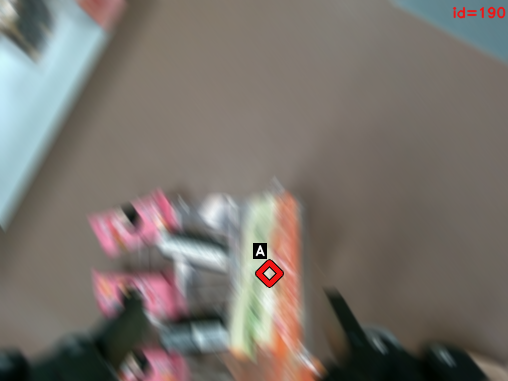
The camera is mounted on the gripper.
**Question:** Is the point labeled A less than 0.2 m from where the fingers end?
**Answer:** Yes.

